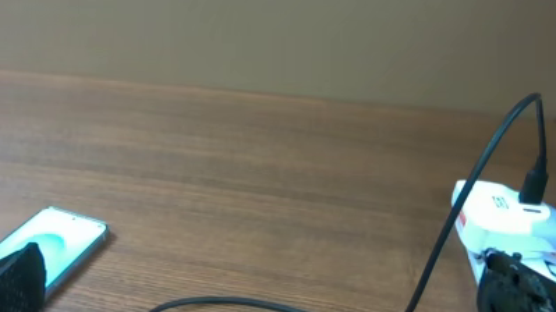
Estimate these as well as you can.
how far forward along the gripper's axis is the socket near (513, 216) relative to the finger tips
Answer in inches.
7.5 in in the pointing direction.
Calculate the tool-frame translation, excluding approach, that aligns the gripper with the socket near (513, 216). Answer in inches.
Move 7.0 in to the right and 5.3 in down.
